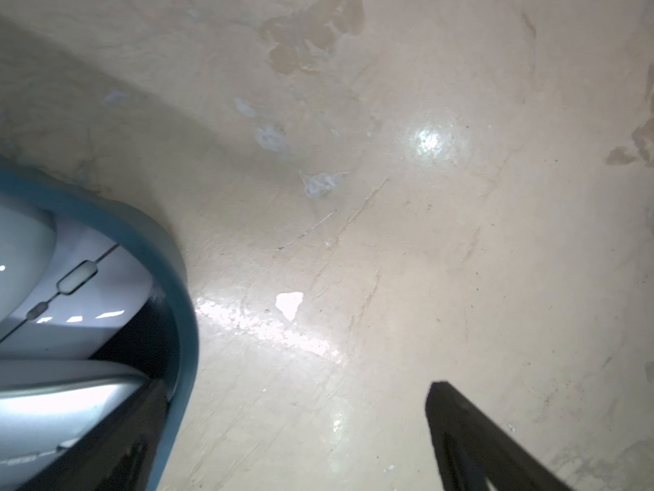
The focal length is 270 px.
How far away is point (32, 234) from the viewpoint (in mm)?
94

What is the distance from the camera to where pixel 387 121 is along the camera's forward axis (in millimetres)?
159

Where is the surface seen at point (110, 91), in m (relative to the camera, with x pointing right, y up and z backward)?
(-0.094, 0.063, -0.110)

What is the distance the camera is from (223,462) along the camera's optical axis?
0.571 feet

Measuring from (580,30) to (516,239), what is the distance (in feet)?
0.430

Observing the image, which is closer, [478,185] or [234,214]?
[234,214]

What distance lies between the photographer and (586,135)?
0.218m

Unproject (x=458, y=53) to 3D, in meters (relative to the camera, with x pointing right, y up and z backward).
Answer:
(0.075, 0.104, -0.165)

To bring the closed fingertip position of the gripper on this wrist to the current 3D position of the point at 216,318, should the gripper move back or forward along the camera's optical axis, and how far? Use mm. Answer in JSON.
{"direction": "forward", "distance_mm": 54}

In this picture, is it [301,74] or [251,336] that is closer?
[301,74]

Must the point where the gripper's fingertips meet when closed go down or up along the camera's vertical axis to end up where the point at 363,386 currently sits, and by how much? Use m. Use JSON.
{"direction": "down", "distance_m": 0.045}

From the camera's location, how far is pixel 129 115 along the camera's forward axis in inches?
4.49

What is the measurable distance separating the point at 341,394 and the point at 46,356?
16.7 cm

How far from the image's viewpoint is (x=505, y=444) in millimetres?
72

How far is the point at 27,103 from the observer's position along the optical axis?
3.94 inches

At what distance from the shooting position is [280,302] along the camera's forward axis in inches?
6.38

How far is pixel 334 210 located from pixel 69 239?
0.417 ft

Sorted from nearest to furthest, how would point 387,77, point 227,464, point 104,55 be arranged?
point 104,55 → point 387,77 → point 227,464

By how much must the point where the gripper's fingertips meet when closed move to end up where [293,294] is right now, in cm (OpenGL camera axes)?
(-1.1, 2.1, -6.8)

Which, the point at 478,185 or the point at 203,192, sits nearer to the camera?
the point at 203,192

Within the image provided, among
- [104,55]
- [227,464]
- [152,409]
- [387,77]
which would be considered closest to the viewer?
[152,409]

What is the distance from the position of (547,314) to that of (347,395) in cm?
18.5

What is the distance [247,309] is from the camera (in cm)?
15.6

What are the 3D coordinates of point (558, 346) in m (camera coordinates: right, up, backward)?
(0.206, -0.085, -0.271)

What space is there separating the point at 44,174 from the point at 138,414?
0.335ft

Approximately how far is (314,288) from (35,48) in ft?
0.534

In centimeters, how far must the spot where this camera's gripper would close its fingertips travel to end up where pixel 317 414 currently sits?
11.4
